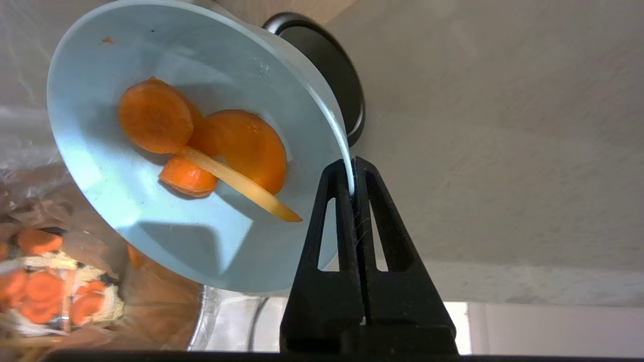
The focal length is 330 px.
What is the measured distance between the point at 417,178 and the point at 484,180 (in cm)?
9.7

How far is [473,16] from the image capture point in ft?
1.633

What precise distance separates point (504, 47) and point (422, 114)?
140mm

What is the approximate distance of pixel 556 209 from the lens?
341 mm

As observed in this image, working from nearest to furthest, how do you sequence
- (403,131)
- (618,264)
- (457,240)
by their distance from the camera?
1. (618,264)
2. (457,240)
3. (403,131)

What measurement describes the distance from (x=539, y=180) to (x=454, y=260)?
5.22 inches

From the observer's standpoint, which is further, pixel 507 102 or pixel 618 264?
pixel 507 102

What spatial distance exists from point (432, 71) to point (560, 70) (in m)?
0.182

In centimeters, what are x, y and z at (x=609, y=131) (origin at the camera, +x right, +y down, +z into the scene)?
(30.0, -5.1, 33.1)

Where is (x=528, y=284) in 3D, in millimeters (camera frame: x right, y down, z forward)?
(218, 110, 335)

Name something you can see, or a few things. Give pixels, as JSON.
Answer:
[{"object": "scraps", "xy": [200, 146]}, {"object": "dish", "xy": [151, 215]}, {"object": "trash bin", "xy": [100, 302]}]

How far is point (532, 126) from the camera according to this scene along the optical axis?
0.385m

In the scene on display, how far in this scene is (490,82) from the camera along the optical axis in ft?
1.455

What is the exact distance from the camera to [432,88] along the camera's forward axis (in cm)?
51.1

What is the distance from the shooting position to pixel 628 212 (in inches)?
11.81

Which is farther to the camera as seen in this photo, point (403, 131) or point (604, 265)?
point (403, 131)

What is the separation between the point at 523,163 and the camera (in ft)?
1.243

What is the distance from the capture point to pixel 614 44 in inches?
13.84
